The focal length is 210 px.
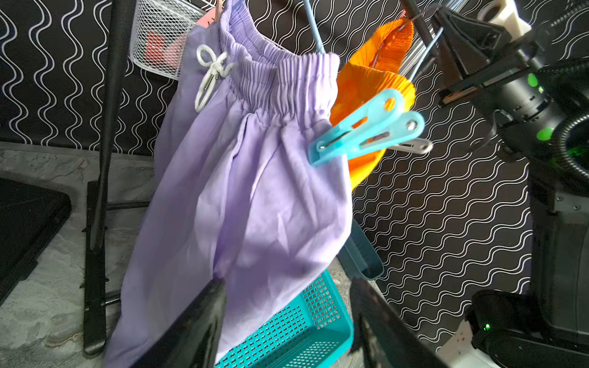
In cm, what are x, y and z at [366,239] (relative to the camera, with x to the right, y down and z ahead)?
(31.1, 24.7, 84.2)

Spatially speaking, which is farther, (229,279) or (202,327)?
(229,279)

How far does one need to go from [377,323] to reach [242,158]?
124mm

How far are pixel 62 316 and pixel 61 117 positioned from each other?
1.276 ft

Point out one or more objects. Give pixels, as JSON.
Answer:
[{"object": "light blue clothespin", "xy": [366, 127]}]

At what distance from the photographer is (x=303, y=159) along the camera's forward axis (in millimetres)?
143

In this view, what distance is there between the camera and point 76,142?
0.506 m

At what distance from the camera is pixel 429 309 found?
706 mm

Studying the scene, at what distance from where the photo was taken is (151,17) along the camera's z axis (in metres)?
0.330

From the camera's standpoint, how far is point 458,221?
2.139 ft

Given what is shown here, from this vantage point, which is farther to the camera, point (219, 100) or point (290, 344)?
point (290, 344)

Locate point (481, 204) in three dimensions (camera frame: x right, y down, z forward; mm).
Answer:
(567, 82, 611)

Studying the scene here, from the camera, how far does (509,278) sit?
22.11 inches

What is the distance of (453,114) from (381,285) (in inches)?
25.48

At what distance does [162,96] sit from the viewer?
51.7 cm

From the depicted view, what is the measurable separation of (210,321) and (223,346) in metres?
0.088

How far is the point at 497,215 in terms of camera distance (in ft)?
1.914
